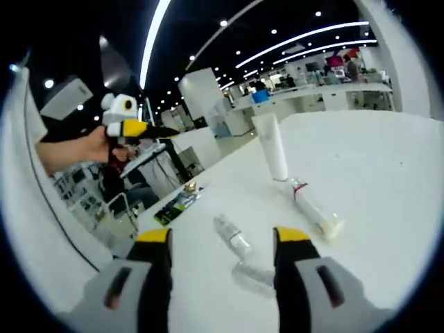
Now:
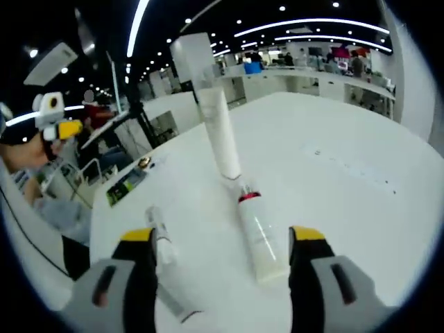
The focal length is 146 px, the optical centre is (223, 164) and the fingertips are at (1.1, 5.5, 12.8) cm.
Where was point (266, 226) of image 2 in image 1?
[317, 203]
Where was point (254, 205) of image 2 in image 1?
[305, 191]
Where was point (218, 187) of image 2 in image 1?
[271, 191]
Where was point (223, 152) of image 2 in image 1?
[277, 160]
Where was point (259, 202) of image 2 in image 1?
[308, 189]
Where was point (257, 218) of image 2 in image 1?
[309, 200]
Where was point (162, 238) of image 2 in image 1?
[239, 232]
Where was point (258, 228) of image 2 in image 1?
[311, 206]
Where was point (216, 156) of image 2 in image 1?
[271, 165]
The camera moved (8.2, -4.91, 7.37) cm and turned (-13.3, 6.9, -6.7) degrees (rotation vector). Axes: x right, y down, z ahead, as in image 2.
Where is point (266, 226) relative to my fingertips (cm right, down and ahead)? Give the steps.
Match in image 1: (317, 203)
Lens distortion: too large to triangulate
Depth by eye: about 17.2 cm
Right of the camera: about 5.7 cm
Down from the camera: about 8.1 cm
Offset = (right, down, depth) - fingertips = (5.7, 8.1, 17.2) - (1.1, 5.5, 12.8) = (4.6, 2.6, 4.4) cm
Is that point where the fingertips would close? no
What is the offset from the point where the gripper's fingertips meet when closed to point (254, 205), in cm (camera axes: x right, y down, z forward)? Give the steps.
Match in image 1: (305, 191)
Lens distortion: too large to triangulate
Depth by eye: about 19.7 cm
Right of the camera: about 4.4 cm
Down from the camera: about 5.8 cm
Offset = (right, down, depth) - fingertips = (4.4, 5.8, 19.7) - (1.1, 5.5, 12.8) = (3.3, 0.3, 6.9) cm
Is that point where the fingertips would close? no
